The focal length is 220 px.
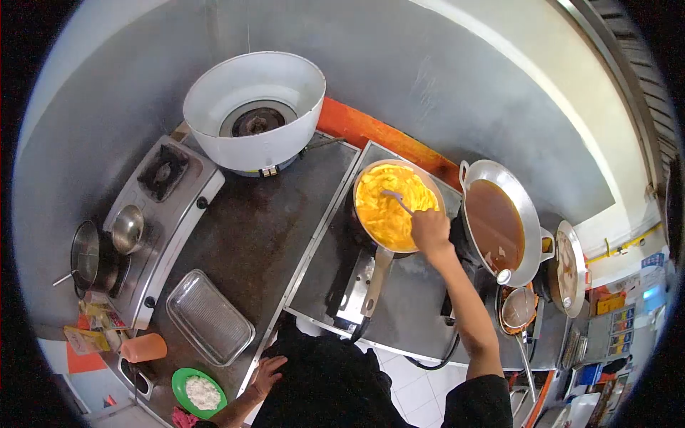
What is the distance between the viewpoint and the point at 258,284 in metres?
0.656

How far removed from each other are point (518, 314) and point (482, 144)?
31.35 inches

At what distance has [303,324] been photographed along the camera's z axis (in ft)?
2.070

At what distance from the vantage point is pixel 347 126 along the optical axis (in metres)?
1.143

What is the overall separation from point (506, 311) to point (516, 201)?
476 millimetres

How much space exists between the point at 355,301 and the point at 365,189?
1.128ft

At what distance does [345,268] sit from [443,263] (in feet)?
1.344

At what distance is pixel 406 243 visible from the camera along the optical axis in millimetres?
634

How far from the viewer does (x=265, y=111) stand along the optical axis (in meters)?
0.794

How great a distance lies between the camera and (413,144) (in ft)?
3.440

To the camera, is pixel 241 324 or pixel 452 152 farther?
pixel 452 152

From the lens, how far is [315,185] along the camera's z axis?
842 millimetres

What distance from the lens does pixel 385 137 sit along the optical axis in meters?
1.060

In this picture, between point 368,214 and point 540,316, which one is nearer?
point 368,214

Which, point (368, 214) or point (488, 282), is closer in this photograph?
point (368, 214)

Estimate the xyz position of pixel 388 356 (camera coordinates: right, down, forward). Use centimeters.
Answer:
(29.8, 107.6, 132.4)

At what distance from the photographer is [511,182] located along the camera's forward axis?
2.490 feet

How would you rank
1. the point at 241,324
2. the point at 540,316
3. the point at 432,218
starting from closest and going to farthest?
1. the point at 432,218
2. the point at 241,324
3. the point at 540,316

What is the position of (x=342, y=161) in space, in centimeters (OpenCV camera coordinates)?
(-2.2, -20.2, 91.8)

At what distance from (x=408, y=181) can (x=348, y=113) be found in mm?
581

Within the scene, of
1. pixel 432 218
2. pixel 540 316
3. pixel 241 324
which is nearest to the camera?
pixel 432 218

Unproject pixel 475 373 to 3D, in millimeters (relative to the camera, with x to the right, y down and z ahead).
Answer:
(234, 301, 266)

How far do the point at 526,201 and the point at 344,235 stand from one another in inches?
32.40
